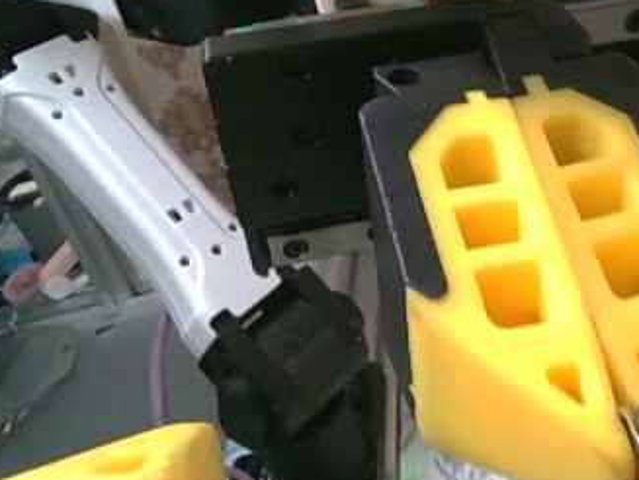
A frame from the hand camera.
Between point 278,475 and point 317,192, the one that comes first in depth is point 317,192.
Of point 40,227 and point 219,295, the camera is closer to point 219,295.
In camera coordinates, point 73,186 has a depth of 45.8 cm.
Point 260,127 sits 15.0 cm from the camera.
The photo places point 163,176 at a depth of 44.9 cm.
